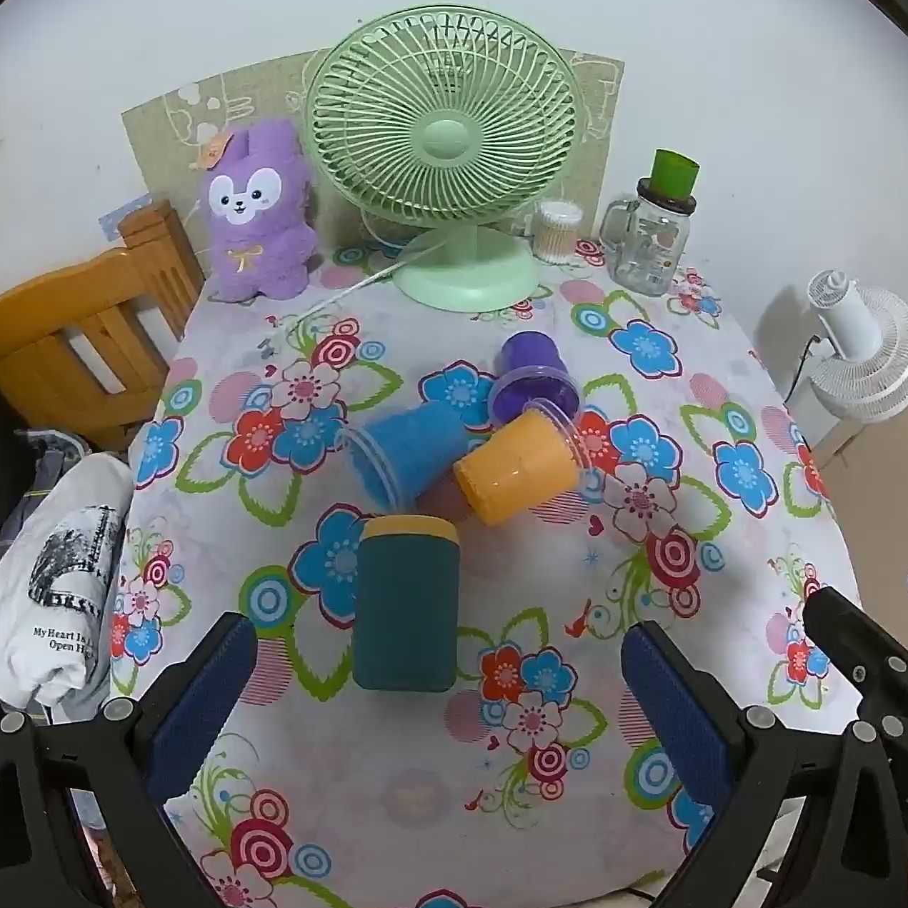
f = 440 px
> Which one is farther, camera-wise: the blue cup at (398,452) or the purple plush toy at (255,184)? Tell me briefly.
The purple plush toy is deeper.
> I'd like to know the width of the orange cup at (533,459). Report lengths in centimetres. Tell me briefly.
Something like 6.2 centimeters.
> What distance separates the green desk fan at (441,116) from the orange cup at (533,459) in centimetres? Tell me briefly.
Straight line: 26.2 centimeters.
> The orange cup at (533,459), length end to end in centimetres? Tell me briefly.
It comes to about 9.1 centimeters.
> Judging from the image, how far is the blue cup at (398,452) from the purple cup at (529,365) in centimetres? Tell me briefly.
12.8 centimeters or so.
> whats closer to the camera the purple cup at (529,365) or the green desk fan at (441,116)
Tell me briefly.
The green desk fan is nearer.
